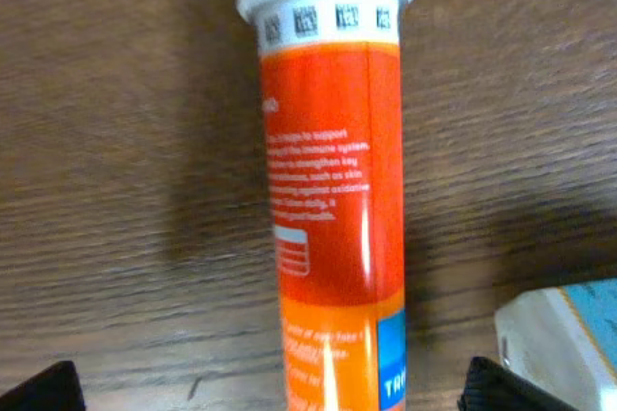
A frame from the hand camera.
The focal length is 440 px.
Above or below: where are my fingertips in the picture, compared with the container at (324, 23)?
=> below
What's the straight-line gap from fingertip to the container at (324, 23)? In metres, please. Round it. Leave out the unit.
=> 0.07
